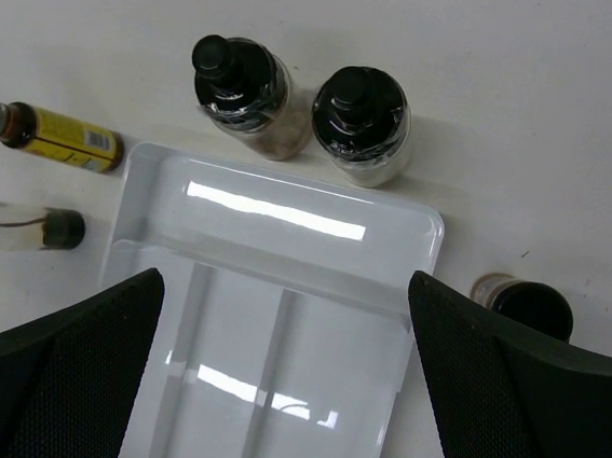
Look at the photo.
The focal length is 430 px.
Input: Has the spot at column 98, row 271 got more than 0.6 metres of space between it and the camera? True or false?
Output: False
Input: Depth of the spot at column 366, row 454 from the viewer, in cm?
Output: 34.5 centimetres or so.
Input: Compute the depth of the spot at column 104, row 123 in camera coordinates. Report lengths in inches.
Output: The camera is 16.6 inches from the spot at column 104, row 123.
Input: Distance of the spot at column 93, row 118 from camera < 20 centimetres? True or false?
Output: False
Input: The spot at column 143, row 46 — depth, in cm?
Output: The spot at column 143, row 46 sits about 41.4 centimetres away.
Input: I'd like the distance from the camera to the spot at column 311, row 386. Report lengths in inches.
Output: It's 14.1 inches away.
